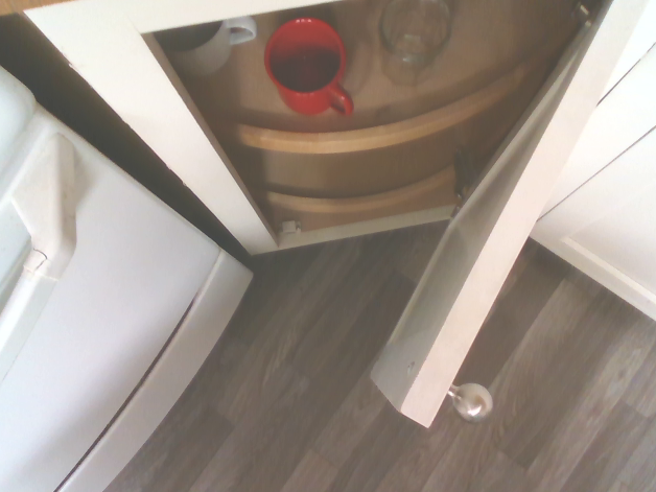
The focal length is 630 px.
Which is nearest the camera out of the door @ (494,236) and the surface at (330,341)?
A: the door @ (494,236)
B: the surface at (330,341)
A

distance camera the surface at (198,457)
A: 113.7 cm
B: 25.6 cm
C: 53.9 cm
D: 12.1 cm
A

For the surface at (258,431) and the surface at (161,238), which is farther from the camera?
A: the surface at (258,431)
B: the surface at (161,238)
A

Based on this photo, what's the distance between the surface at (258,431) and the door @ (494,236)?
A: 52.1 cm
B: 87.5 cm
B

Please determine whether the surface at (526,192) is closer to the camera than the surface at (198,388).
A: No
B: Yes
B

